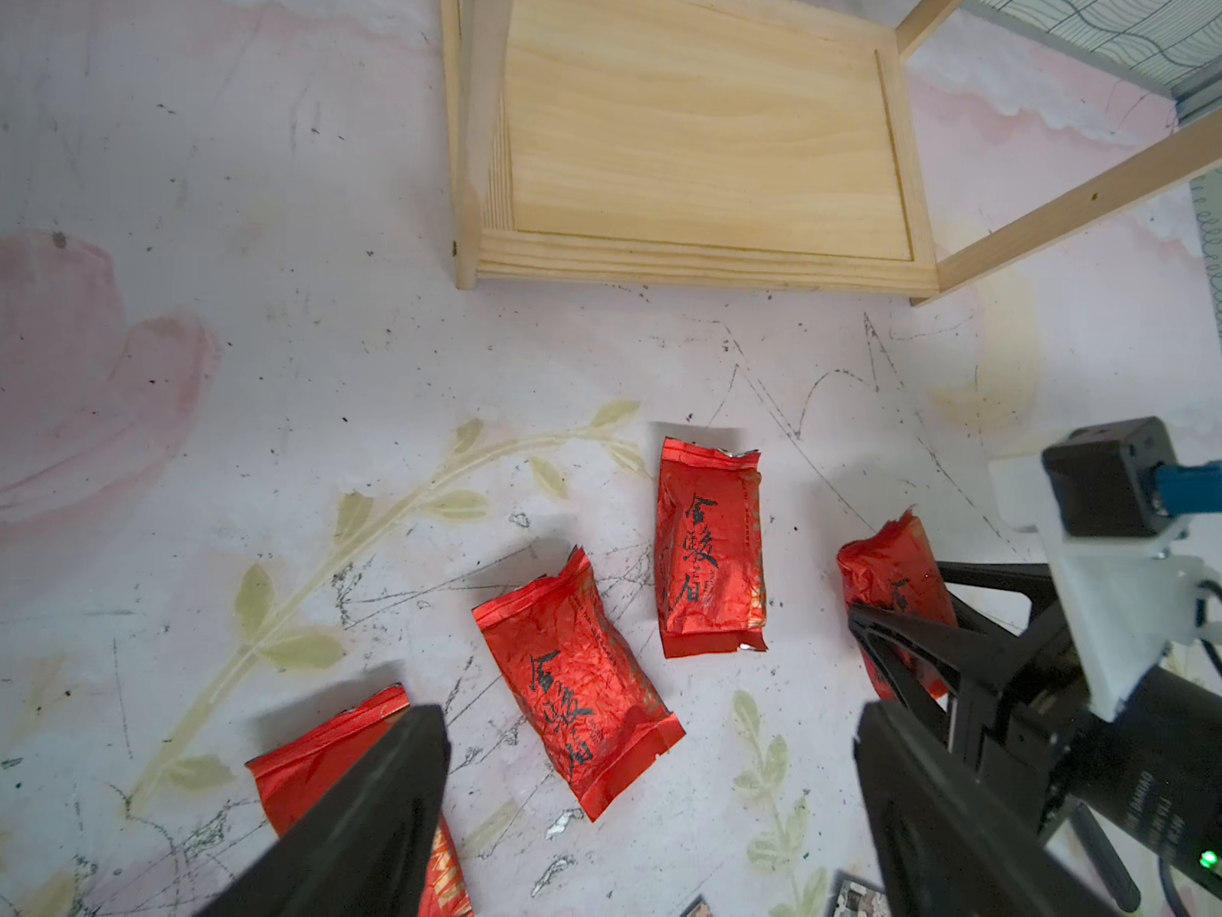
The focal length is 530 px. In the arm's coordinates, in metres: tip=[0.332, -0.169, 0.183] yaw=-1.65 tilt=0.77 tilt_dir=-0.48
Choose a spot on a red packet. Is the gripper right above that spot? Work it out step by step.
Red packet: pixel (596, 713)
Where the gripper would land: (533, 637)
Offset right in the picture ≈ 0.027 m
Offset up in the picture ≈ -0.030 m
Picture right, in the arm's axes = (cos(yaw), sin(yaw)) = (cos(-1.65), sin(-1.65)) = (-0.079, -0.997)
Picture up, in the arm's axes = (-sin(yaw), cos(yaw)) = (0.997, -0.079)
Move = offset right · picture right + offset up · picture up = 0.027 · (-0.079, -0.997) + (-0.030) · (0.997, -0.079) = (-0.032, -0.025) m
Target = tip + move = (0.332, -0.169) + (-0.032, -0.025) = (0.300, -0.194) m
Distance to move = √((-0.032)² + (-0.025)²) = 0.041 m
Lined up (within 0.02 m)? 0.041 ≥ 0.02, so no
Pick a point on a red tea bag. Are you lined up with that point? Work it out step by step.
Red tea bag: pixel (889, 569)
Where the gripper would land: (533, 637)
Offset right in the picture ≈ 0.175 m
Offset up in the picture ≈ 0.025 m
Picture right, in the arm's axes = (cos(yaw), sin(yaw)) = (cos(-1.65), sin(-1.65)) = (-0.079, -0.997)
Picture up, in the arm's axes = (-sin(yaw), cos(yaw)) = (0.997, -0.079)
Move = offset right · picture right + offset up · picture up = 0.175 · (-0.079, -0.997) + 0.025 · (0.997, -0.079) = (0.011, -0.176) m
Target = tip + move = (0.332, -0.169) + (0.011, -0.176) = (0.343, -0.345) m
Distance to move = √(0.011² + (-0.176)²) = 0.176 m
Lined up (within 0.02 m)? 0.176 ≥ 0.02, so no
